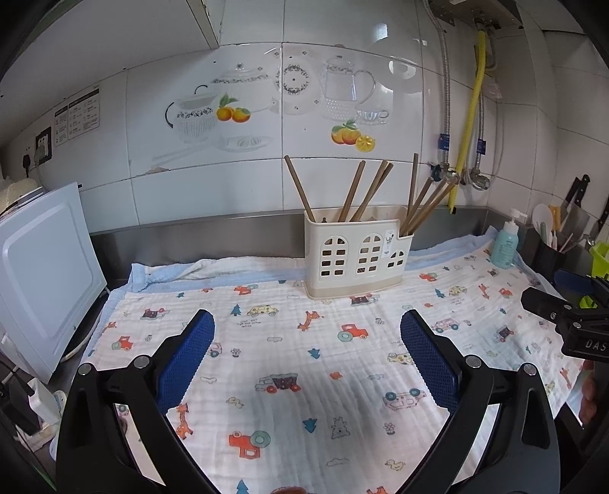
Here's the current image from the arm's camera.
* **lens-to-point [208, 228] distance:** 440 mm.
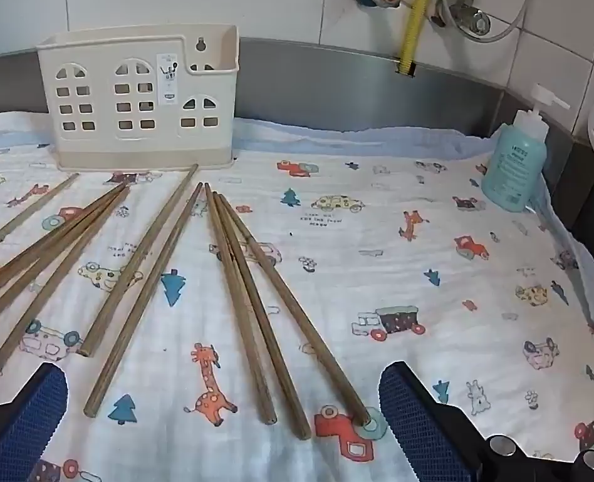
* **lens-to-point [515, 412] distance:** 222 mm.
